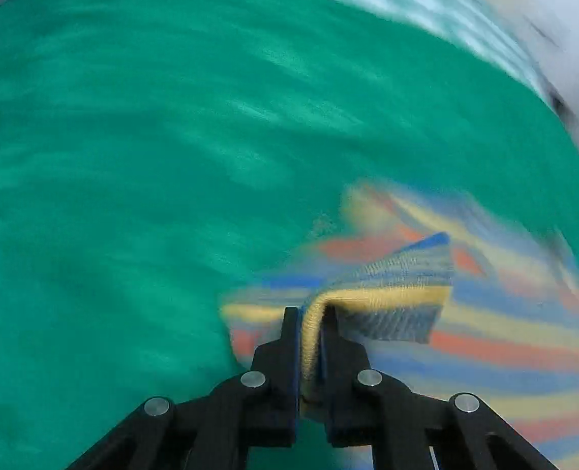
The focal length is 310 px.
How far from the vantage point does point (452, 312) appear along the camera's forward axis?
23.6cm

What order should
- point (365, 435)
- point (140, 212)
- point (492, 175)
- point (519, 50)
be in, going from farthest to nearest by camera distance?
point (519, 50) > point (492, 175) > point (140, 212) > point (365, 435)

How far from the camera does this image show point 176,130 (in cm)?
27.1

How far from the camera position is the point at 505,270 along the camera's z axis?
10.87 inches

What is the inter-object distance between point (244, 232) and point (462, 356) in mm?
204

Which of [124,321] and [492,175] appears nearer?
[124,321]

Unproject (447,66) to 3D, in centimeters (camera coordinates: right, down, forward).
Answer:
(33.4, -36.4, 54.4)

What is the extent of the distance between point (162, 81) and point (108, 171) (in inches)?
5.50

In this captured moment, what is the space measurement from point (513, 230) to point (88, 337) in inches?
16.98

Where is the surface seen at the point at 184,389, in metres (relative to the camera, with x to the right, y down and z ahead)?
(-0.066, 0.095, 0.170)

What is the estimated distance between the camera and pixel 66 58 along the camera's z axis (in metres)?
0.300

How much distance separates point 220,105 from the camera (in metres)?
0.301

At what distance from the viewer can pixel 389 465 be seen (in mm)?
50

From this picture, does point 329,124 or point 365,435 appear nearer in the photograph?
point 365,435

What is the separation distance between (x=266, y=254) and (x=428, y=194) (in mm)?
184

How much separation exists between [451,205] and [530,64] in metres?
1.218

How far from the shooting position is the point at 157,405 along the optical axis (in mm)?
70

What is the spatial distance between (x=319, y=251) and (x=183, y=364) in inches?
5.03

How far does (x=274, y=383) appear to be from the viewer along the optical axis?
8.4 centimetres

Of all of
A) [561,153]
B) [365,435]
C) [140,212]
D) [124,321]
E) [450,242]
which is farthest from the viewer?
[561,153]

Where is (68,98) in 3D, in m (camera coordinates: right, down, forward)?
(-0.249, -0.151, 0.263)

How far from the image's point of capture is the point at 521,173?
0.390m

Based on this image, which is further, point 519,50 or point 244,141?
point 519,50
